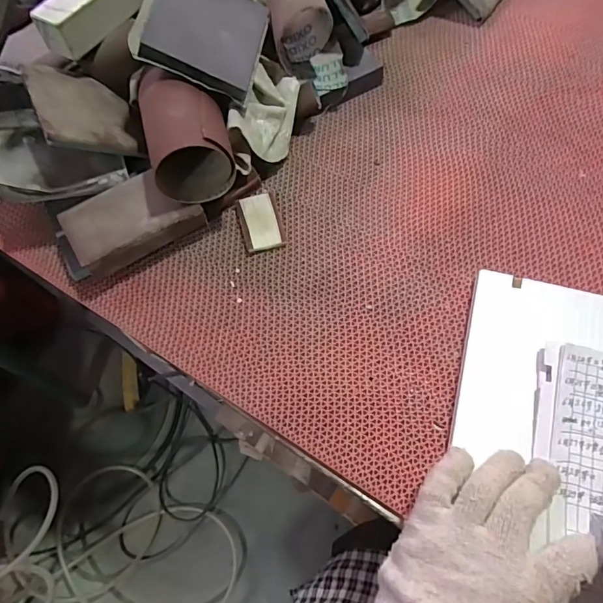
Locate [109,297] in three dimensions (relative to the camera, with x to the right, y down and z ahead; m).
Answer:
(-0.180, -0.004, 0.430)

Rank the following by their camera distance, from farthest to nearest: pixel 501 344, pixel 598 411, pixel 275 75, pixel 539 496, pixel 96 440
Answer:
pixel 96 440 → pixel 275 75 → pixel 501 344 → pixel 598 411 → pixel 539 496

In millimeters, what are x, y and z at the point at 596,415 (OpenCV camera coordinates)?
(216, 83, 336)

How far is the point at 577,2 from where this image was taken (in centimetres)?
56.5

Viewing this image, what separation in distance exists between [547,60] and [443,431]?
449 millimetres

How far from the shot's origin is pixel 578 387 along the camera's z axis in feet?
1.126

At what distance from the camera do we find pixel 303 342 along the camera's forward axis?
1.302ft

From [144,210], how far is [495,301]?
1.046 ft

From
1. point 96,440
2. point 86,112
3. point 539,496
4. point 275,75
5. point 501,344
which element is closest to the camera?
point 539,496

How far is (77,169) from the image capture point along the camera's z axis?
1.509 ft

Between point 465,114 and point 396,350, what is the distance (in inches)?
11.25

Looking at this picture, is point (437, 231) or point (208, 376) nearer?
point (208, 376)

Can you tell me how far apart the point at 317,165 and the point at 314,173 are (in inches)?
0.44

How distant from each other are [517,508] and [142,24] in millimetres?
472

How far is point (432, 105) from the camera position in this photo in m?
0.510

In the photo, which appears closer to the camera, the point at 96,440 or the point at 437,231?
the point at 437,231

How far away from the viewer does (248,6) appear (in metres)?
0.457

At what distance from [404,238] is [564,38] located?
0.342 metres

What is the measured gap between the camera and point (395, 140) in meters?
0.494

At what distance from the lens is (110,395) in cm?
106.9

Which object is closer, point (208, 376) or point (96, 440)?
point (208, 376)

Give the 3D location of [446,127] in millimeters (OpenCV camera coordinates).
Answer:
(156, -187, 496)

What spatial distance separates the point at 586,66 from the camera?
0.518 meters
